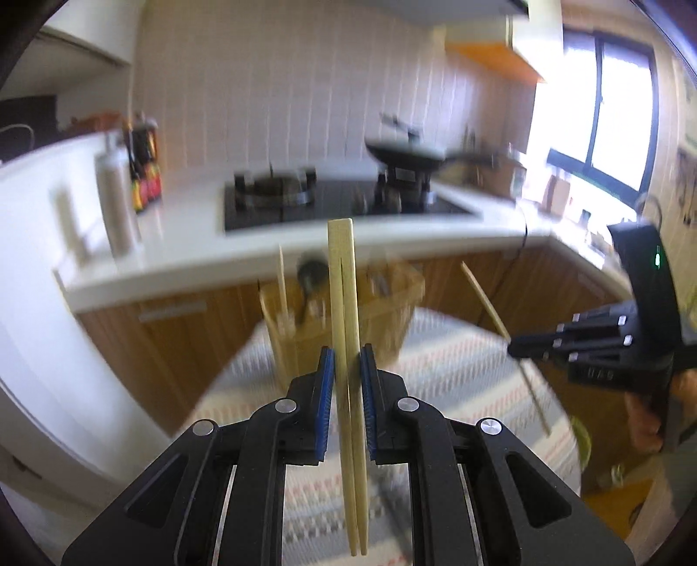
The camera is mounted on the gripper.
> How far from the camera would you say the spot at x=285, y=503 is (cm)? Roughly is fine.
Around 22 cm.
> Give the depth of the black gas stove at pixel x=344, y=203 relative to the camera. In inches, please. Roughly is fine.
About 26 in from the camera.
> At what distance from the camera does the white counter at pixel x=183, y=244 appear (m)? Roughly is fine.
Close to 0.42 m.
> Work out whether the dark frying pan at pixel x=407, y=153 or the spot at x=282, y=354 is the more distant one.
That would be the dark frying pan at pixel x=407, y=153.
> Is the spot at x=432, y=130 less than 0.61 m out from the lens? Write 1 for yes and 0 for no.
0
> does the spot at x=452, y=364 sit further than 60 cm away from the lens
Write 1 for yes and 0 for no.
0
